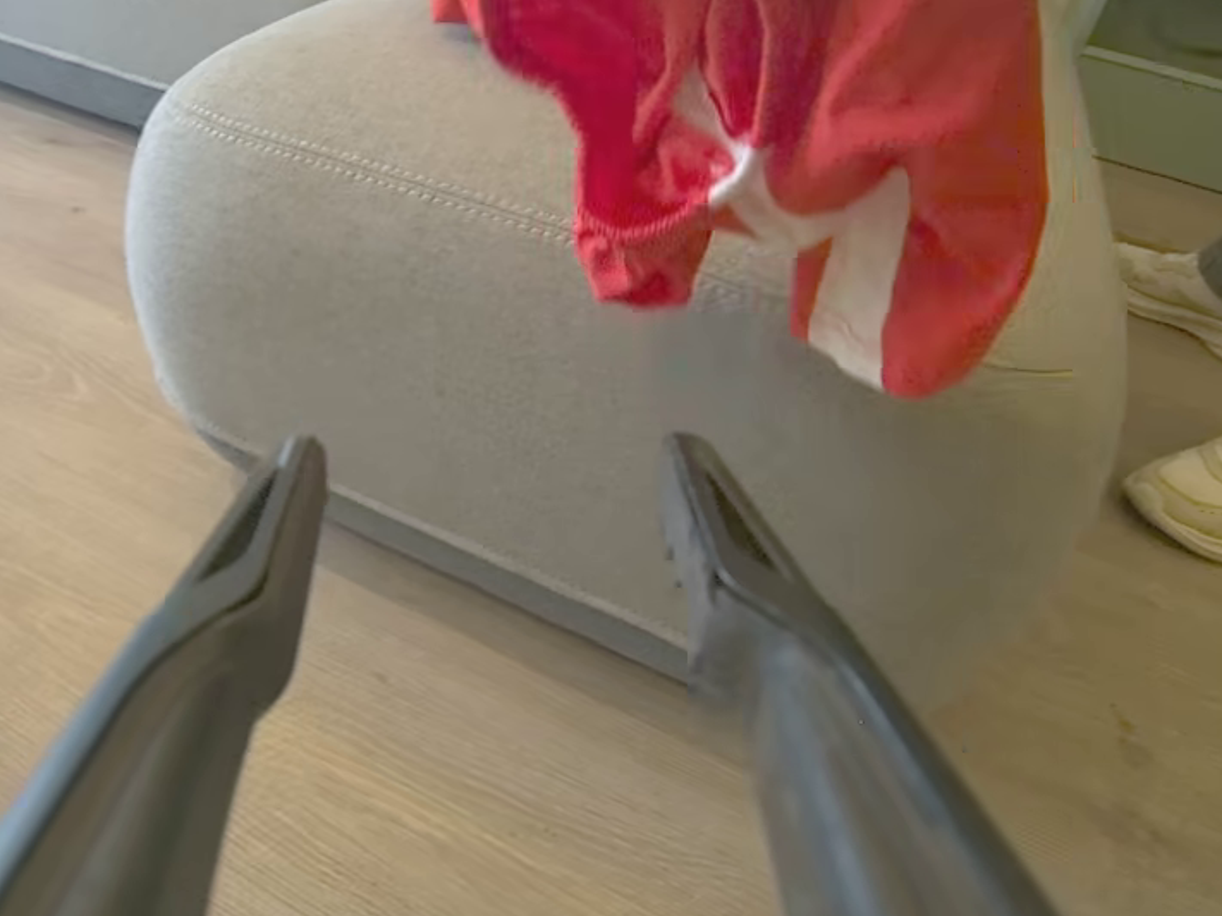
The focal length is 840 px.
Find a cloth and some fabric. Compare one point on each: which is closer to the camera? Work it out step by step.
Cloth: pixel (808, 31), depth ≈ 23.6 cm
Fabric: pixel (373, 315), depth ≈ 45.5 cm
Compare the depths: 23.6 < 45.5
Closer: cloth
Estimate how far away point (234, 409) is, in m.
0.549
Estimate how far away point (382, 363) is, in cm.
46.9
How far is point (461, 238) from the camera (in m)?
0.426
